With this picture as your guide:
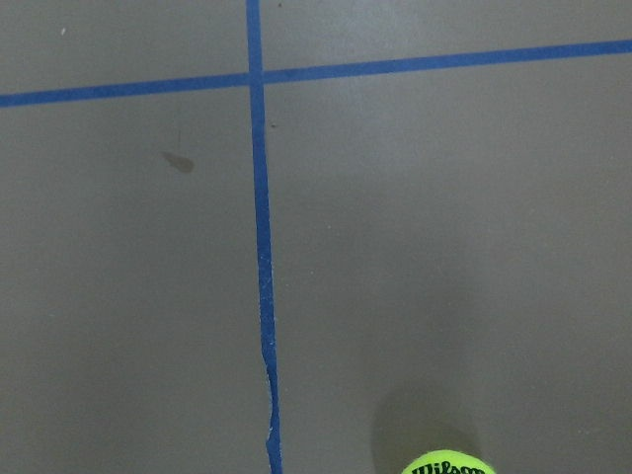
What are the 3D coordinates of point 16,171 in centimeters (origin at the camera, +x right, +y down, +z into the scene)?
(-22.0, -4.8, 33.6)

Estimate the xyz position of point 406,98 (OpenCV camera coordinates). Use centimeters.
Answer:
(6.6, -10.0, 33.0)

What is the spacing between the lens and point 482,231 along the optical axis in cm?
31.8

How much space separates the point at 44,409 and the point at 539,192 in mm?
376

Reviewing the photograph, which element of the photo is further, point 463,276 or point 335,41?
point 335,41

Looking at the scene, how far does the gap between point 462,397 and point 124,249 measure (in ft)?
0.838

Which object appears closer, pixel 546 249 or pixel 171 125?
pixel 546 249

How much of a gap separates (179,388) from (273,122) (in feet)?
0.651

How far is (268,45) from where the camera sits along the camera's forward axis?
0.339 metres

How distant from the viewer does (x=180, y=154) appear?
33.3 centimetres

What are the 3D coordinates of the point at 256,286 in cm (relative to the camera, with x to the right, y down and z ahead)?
(-4.1, 3.5, 32.1)

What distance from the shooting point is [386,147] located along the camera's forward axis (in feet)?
1.074

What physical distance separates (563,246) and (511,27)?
6.40 inches

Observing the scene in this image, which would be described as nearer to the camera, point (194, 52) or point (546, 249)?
point (546, 249)

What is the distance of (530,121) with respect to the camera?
32.5 centimetres

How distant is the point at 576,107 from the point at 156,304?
0.329 meters

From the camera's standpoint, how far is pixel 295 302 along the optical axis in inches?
12.52

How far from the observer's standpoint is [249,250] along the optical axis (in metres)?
0.324

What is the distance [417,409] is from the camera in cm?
30.6

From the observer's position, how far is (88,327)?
1.057ft

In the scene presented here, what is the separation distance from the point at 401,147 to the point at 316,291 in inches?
4.68
